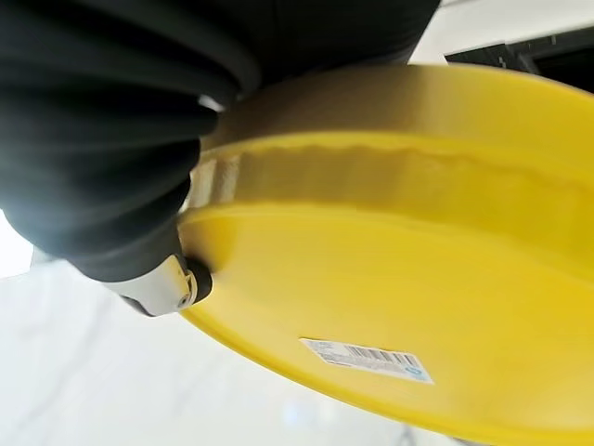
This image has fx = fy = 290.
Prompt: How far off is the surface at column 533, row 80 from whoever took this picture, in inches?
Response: about 2.2 in

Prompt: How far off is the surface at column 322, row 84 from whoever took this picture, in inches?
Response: about 2.7 in

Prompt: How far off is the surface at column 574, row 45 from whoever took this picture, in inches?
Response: about 14.3 in

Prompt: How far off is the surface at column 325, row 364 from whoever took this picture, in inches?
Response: about 7.7 in

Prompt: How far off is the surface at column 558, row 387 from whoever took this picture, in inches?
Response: about 4.7 in

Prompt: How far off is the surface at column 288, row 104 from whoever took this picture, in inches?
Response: about 2.8 in

